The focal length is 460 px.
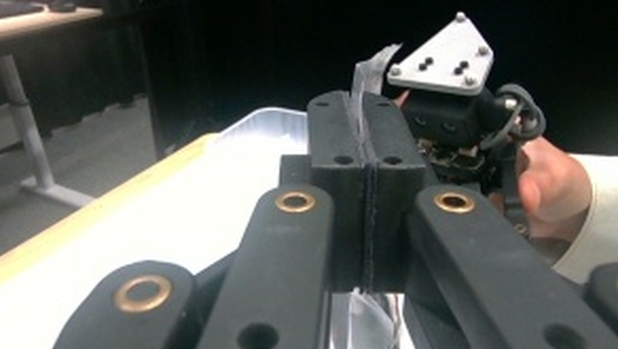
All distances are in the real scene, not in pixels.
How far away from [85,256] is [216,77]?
0.97m

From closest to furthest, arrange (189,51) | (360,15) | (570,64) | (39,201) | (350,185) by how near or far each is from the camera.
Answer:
1. (350,185)
2. (570,64)
3. (360,15)
4. (189,51)
5. (39,201)

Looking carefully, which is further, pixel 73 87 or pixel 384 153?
pixel 73 87

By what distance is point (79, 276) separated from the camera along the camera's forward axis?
46.8 cm

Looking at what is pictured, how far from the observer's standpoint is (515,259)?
6.4 cm

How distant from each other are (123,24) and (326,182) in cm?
142.1

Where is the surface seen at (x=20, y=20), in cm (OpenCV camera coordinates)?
(-79.1, -42.4, 124.2)

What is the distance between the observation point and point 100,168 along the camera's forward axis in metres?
2.00

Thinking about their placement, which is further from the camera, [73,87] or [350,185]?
[73,87]

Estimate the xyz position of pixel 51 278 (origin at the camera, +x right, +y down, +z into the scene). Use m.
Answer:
(-0.255, 0.102, 0.468)

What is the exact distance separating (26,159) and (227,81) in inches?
51.03

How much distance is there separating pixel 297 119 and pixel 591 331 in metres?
0.53

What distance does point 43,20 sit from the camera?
1230mm

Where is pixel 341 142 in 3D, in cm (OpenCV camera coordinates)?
(0.7, -0.7, 9.5)

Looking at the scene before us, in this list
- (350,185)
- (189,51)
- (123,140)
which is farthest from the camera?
(123,140)

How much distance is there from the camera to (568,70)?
89.0cm

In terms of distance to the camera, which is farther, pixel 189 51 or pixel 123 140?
pixel 123 140

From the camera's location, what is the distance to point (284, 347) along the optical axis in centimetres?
5.1

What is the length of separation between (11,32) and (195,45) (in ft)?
1.50

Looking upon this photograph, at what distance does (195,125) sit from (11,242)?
0.77m

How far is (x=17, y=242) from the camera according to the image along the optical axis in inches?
62.78

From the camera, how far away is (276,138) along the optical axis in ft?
1.94

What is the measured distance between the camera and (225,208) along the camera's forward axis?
1.728ft
